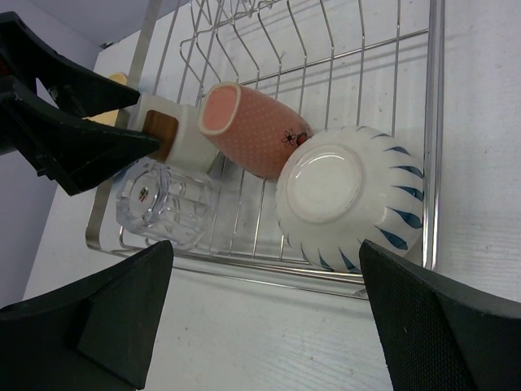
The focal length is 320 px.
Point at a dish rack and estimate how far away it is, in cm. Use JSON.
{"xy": [353, 61], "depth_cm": 31.7}
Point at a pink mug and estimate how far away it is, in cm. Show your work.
Position in the image: (254, 129)
Edge pixels: (230, 158), (270, 97)
Apparent size = sqrt((270 - 230)^2 + (158 - 97)^2) = 73 px
Actual size ≈ 5.6 cm
Distance from the camera = focal length * actual size / apparent size = 320 * 5.6 / 73 = 24.5 cm
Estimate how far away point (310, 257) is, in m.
0.217
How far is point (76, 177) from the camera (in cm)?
26.1
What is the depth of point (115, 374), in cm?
9.3
